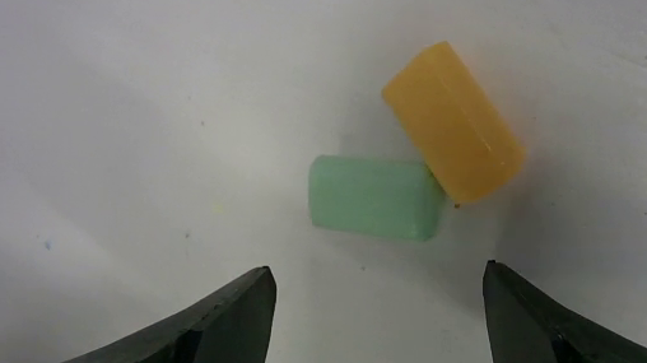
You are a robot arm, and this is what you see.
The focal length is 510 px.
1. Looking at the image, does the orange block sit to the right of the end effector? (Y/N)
Y
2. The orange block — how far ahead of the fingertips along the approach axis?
1.5cm
